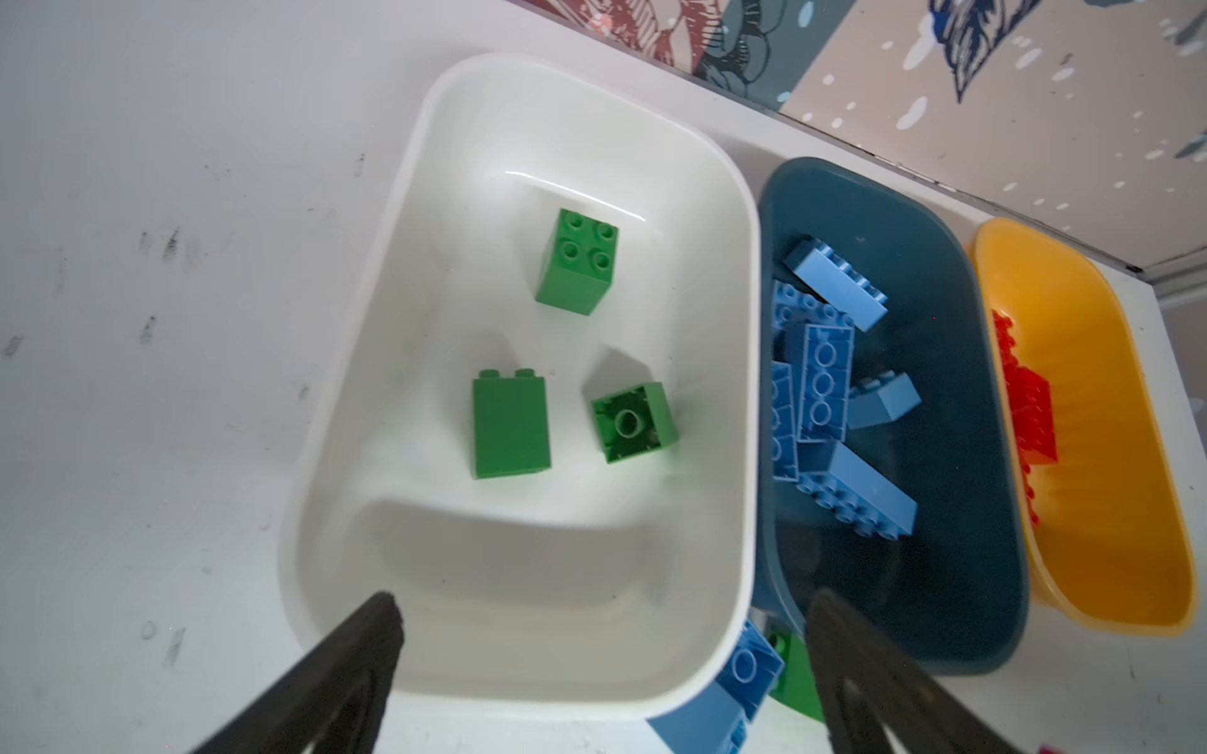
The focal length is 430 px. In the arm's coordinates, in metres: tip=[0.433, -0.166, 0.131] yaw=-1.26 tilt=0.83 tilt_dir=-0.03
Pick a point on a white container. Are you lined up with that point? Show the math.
White container: at (567, 579)
Spot straight below the gripper: (511, 560)
Offset right in the image ≈ 0.027 m
Offset up in the image ≈ -0.010 m
Image right, in the arm's axes = (cos(yaw), sin(yaw)) = (cos(-1.26), sin(-1.26)) = (0.306, -0.952)
Image up, in the arm's axes = (-sin(yaw), cos(yaw)) = (0.952, 0.306)
Move = offset right × image right + offset up × image up = 0.027 × (0.306, -0.952) + (-0.010) × (0.952, 0.306) = (-0.001, -0.029) m
New position = tip + move = (0.433, -0.166) + (-0.001, -0.029) = (0.432, -0.195) m
Distance to move = √((-0.001)² + (-0.029)²) = 0.029 m
Lined up (within 0.02 m)? 0.029 ≥ 0.02, so no
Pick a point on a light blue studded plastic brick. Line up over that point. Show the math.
Light blue studded plastic brick: at (827, 273)
Spot straight below the gripper: (511, 560)
Offset right in the image ≈ 0.190 m
Offset up in the image ≈ 0.155 m
Image right, in the arm's axes = (cos(yaw), sin(yaw)) = (cos(-1.26), sin(-1.26)) = (0.306, -0.952)
Image up, in the arm's axes = (-sin(yaw), cos(yaw)) = (0.952, 0.306)
Move = offset right × image right + offset up × image up = 0.190 × (0.306, -0.952) + 0.155 × (0.952, 0.306) = (0.206, -0.133) m
New position = tip + move = (0.433, -0.166) + (0.206, -0.133) = (0.639, -0.299) m
Distance to move = √(0.206² + (-0.133)²) = 0.245 m
Lined up before moving (within 0.02 m)? 0.245 ≥ 0.02, so no
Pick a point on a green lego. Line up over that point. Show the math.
Green lego: at (576, 284)
Spot straight below the gripper: (511, 560)
Offset right in the image ≈ 0.020 m
Offset up in the image ≈ 0.121 m
Image right, in the arm's axes = (cos(yaw), sin(yaw)) = (cos(-1.26), sin(-1.26)) = (0.306, -0.952)
Image up, in the arm's axes = (-sin(yaw), cos(yaw)) = (0.952, 0.306)
Move = offset right × image right + offset up × image up = 0.020 × (0.306, -0.952) + 0.121 × (0.952, 0.306) = (0.121, 0.018) m
New position = tip + move = (0.433, -0.166) + (0.121, 0.018) = (0.554, -0.148) m
Distance to move = √(0.121² + 0.018²) = 0.122 m
Lined up before moving (within 0.02 m)? 0.122 ≥ 0.02, so no
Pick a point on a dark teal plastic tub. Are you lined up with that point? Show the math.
Dark teal plastic tub: at (940, 587)
Spot straight below the gripper: (511, 560)
Offset right in the image ≈ 0.239 m
Offset up in the image ≈ -0.022 m
Image right, in the arm's axes = (cos(yaw), sin(yaw)) = (cos(-1.26), sin(-1.26)) = (0.306, -0.952)
Image up, in the arm's axes = (-sin(yaw), cos(yaw)) = (0.952, 0.306)
Move = offset right × image right + offset up × image up = 0.239 × (0.306, -0.952) + (-0.022) × (0.952, 0.306) = (0.052, -0.234) m
New position = tip + move = (0.433, -0.166) + (0.052, -0.234) = (0.485, -0.400) m
Distance to move = √(0.052² + (-0.234)²) = 0.240 m
Lined up (within 0.02 m)? 0.240 ≥ 0.02, so no
